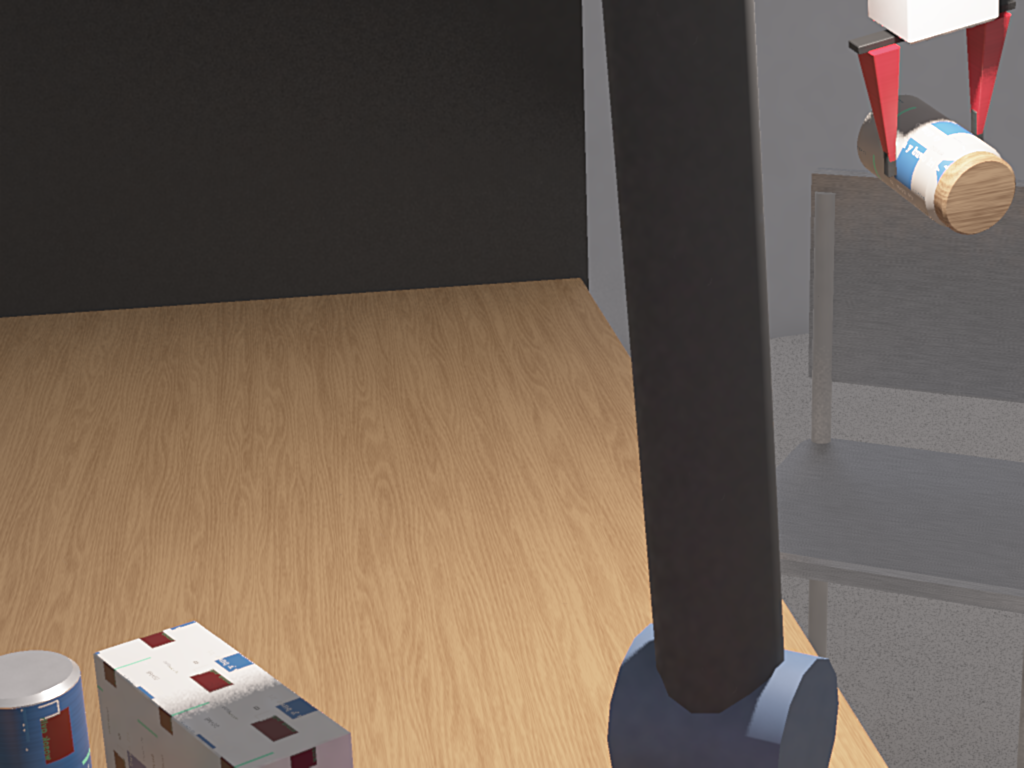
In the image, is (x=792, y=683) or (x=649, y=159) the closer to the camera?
(x=649, y=159)

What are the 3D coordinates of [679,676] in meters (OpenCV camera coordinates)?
(0.097, 0.169, 1.062)

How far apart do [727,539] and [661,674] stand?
0.113 metres

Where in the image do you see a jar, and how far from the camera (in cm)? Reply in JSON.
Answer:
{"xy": [941, 168], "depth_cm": 128.0}

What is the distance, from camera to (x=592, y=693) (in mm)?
1352

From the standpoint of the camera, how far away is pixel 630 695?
1.086 m

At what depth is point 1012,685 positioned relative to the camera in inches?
112.74

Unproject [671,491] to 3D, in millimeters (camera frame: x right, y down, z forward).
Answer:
(87, 59, 1007)

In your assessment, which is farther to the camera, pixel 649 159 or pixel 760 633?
pixel 760 633

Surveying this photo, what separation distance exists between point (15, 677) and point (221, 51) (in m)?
1.281

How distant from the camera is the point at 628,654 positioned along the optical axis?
1101 millimetres

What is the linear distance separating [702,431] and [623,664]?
0.608 ft

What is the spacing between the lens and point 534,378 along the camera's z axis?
2054mm

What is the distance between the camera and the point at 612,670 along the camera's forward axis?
1385 mm

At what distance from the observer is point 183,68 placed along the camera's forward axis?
7.544 feet

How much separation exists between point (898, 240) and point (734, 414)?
5.124ft

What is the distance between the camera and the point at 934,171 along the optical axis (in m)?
1.281

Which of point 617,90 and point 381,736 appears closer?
point 617,90
